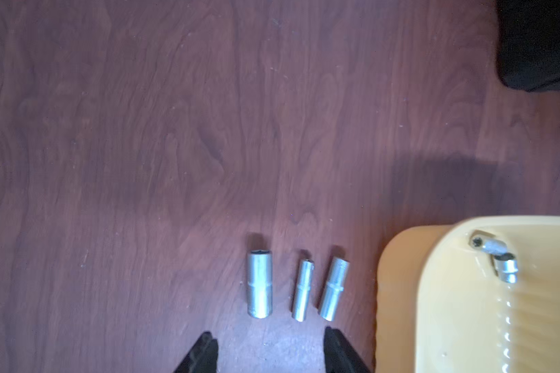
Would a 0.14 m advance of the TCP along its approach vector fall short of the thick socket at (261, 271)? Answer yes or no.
no
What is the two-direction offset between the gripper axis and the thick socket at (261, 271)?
left: 0.010 m, down: 0.034 m
